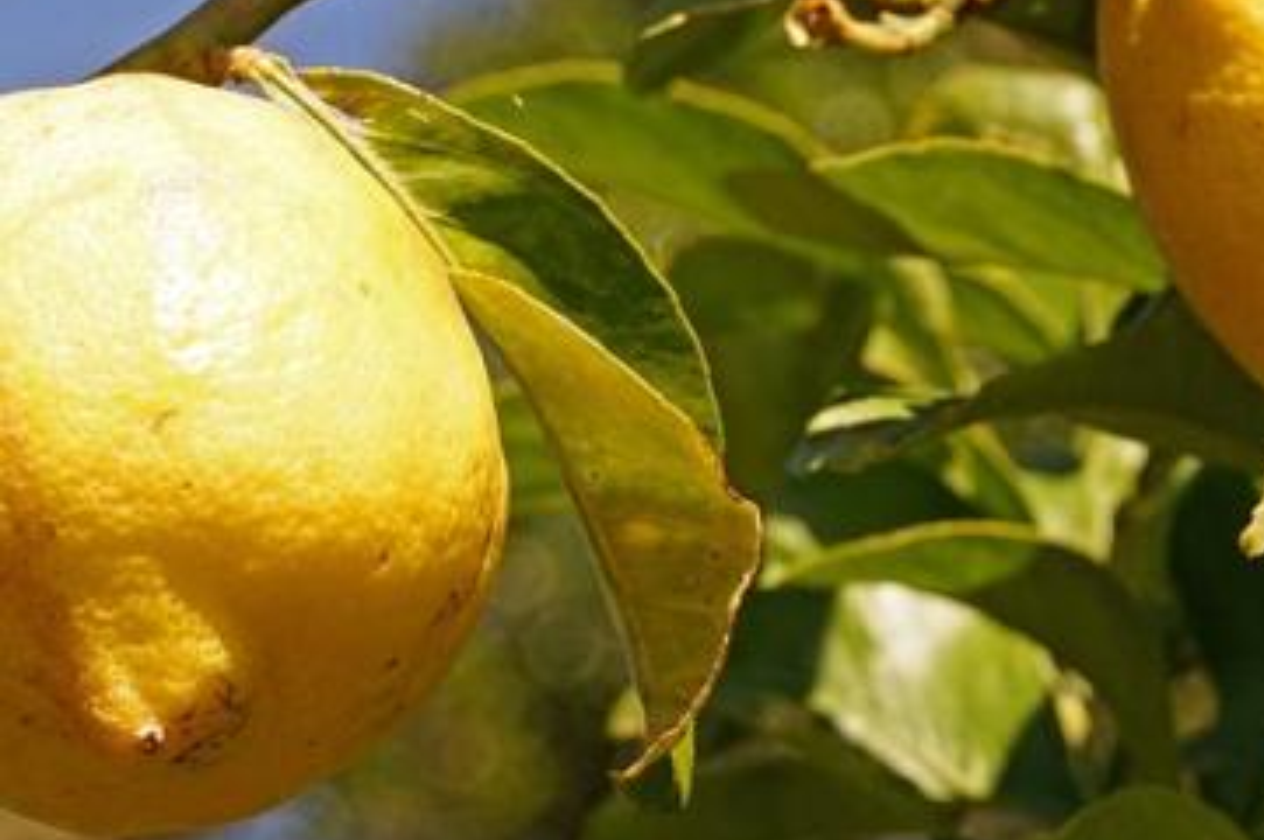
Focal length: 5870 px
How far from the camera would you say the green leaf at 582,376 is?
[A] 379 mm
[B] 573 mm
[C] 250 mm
[B] 573 mm
